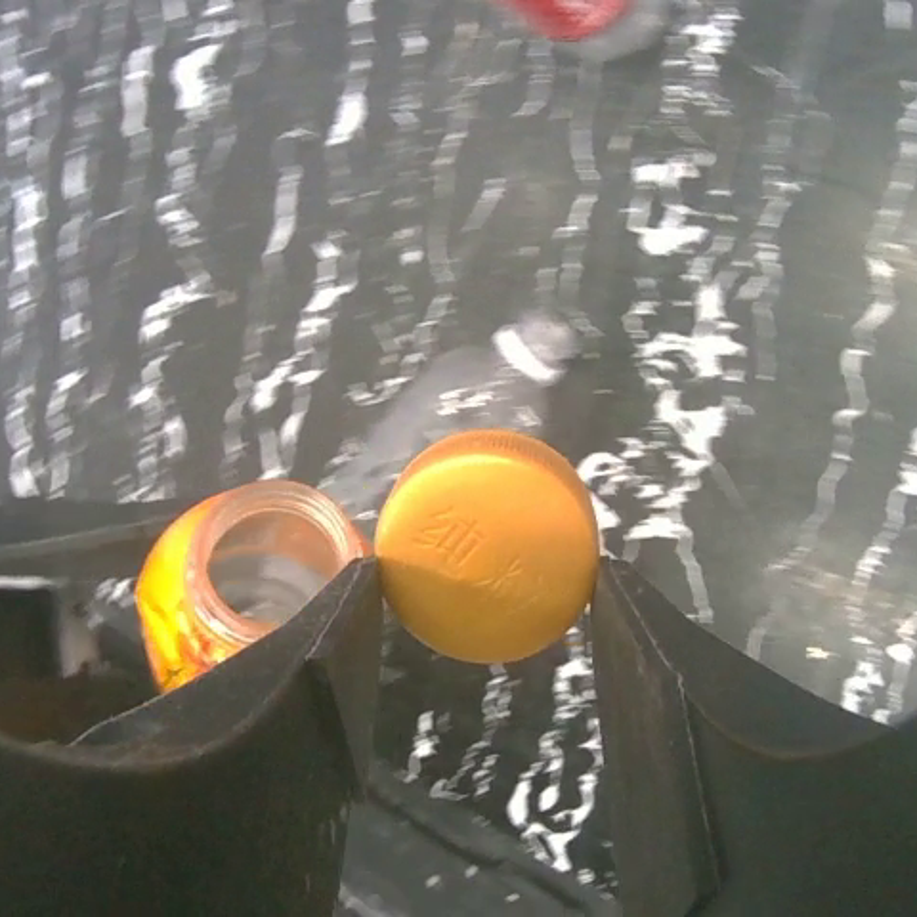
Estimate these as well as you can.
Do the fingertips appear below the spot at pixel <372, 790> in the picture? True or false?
false
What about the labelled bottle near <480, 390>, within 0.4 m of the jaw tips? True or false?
true
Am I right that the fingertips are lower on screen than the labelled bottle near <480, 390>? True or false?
true
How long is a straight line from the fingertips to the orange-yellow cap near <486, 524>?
about 0.6 in
